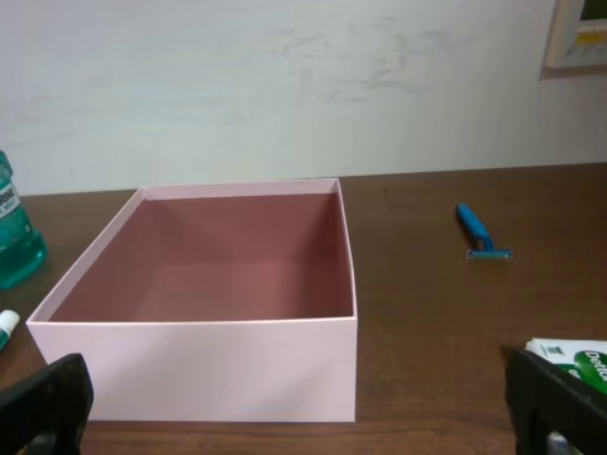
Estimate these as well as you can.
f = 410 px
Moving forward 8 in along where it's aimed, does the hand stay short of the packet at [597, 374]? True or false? False
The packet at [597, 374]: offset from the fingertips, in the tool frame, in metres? right 0.192, then down 0.118, then forward 0.121
